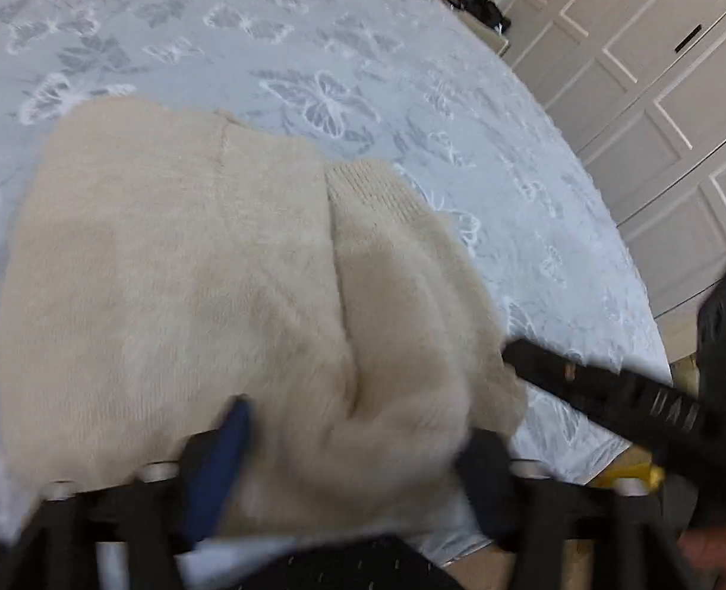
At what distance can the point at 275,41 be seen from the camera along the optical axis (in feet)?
1.29

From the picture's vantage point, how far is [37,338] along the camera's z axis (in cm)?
13.4

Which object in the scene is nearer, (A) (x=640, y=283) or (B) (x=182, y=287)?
(B) (x=182, y=287)

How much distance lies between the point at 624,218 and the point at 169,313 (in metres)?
1.60

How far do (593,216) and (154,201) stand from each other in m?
0.76

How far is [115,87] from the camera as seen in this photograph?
243 mm

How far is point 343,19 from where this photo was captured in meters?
0.54

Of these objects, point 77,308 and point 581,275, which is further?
point 581,275

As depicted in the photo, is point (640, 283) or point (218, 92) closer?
point (218, 92)

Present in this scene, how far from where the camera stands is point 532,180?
53.3 centimetres

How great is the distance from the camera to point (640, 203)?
3.711 feet

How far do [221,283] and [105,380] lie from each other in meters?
0.08

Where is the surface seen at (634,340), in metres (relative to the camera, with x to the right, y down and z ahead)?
(0.465, 0.074, 0.495)

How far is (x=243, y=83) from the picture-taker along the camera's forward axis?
318 millimetres

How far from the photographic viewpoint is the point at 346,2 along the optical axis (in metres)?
0.62

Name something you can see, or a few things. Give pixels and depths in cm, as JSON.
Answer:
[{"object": "grey butterfly-print bed cover", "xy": [286, 37], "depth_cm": 41.0}, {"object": "cream knitted garment", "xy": [177, 284], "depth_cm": 18.1}]

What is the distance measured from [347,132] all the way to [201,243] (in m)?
0.22

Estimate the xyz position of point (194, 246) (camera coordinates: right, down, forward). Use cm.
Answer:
(-9.6, -2.8, 19.3)
